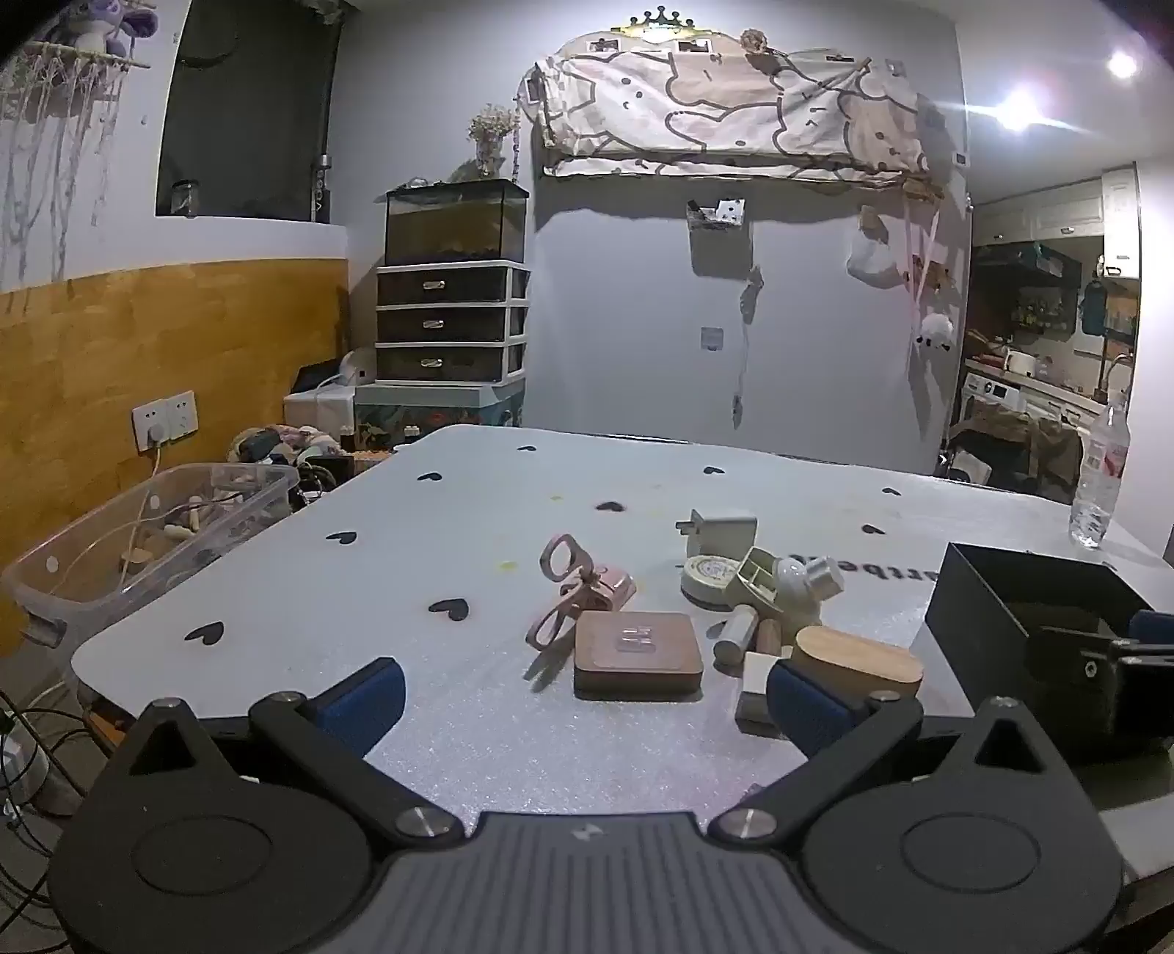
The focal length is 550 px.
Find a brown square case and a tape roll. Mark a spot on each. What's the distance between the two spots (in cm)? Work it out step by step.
Brown square case: pixel (637, 655), depth ≈ 31.7 cm
Tape roll: pixel (709, 576), depth ≈ 40.5 cm
Difference in the image plane ≈ 7.4 cm
Depth difference = 40.5 − 31.7 = 8.8 cm
Total distance = √(difference in the image plane² + depth difference²) = √(7.4² + 8.8²) = 11.5 cm
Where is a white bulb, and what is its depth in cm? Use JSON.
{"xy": [797, 580], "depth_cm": 36.1}
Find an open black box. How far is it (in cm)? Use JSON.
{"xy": [1028, 587], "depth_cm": 35.0}
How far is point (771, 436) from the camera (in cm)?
132.4
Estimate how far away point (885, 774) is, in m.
0.073
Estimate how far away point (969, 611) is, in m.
0.309
